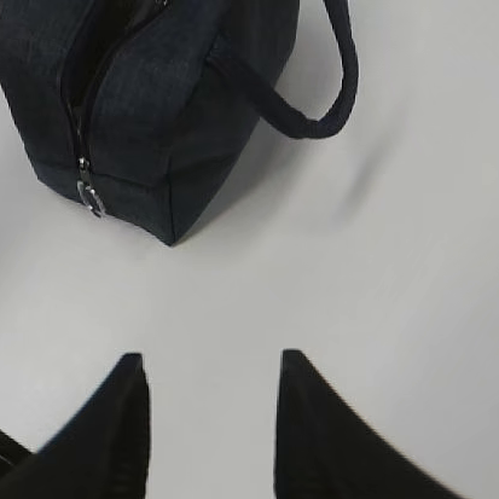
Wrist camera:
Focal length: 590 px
Tell me the sideways offset of the bag seen at [145, 97] relative to the end effector. Report lengths in millimeters. A rough figure will do.
Answer:
left 29 millimetres
how far till the fingertips are even with the bag seen at [145, 97]
Report lengths in millimeters. A rough figure will do.
Answer:
222 millimetres
